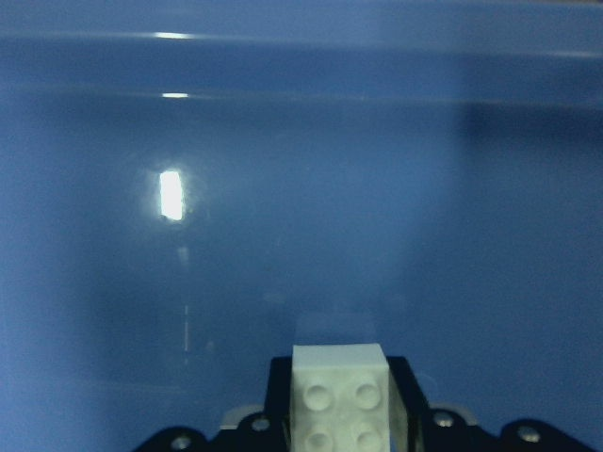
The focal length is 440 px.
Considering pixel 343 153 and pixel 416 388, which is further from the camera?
pixel 343 153

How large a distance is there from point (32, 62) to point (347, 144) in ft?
0.34

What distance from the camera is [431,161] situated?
0.15 metres

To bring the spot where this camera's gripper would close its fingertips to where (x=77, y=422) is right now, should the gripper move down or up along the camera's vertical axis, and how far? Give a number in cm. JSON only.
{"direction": "down", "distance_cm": 2.1}

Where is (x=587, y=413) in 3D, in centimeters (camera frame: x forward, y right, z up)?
(16.9, 11.0, -7.3)

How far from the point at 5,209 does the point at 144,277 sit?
0.185 feet

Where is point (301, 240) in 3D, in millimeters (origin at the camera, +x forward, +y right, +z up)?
(160, -1, -5)

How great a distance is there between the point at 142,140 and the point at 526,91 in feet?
0.43

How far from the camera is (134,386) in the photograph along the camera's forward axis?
6.78 inches

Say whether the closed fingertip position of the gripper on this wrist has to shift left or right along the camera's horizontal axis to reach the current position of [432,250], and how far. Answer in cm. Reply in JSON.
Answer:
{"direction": "right", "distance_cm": 3.5}

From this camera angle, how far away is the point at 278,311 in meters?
0.17

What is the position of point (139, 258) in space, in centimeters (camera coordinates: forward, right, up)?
(16.3, -6.1, -1.1)

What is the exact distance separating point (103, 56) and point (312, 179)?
7.7 centimetres

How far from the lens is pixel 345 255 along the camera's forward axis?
0.527 feet

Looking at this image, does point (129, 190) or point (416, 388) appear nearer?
point (416, 388)

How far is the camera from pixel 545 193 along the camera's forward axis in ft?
0.51

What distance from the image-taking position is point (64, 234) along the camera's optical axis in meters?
0.16

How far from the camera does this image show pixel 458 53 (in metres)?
0.13

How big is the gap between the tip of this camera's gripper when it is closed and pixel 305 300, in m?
0.03

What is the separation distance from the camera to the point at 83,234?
161 mm

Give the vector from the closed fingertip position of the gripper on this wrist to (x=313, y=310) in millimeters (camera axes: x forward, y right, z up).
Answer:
(4, -9, 26)

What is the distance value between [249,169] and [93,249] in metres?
0.07

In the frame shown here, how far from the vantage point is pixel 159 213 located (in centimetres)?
15.9

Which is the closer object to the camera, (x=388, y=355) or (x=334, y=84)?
(x=334, y=84)
